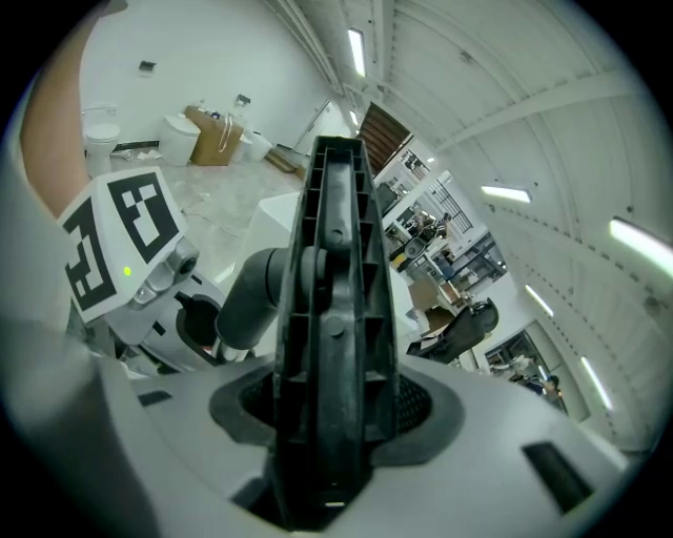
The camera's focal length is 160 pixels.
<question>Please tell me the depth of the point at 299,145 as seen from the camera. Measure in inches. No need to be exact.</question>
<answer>approximately 168 inches</answer>
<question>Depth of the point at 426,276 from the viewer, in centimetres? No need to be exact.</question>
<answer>approximately 213 centimetres</answer>
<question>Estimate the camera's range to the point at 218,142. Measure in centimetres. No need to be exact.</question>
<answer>approximately 142 centimetres</answer>
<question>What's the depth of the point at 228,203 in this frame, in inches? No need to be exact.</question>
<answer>approximately 58 inches</answer>
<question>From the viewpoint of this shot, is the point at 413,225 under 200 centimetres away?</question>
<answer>no</answer>
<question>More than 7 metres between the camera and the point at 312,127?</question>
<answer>no</answer>
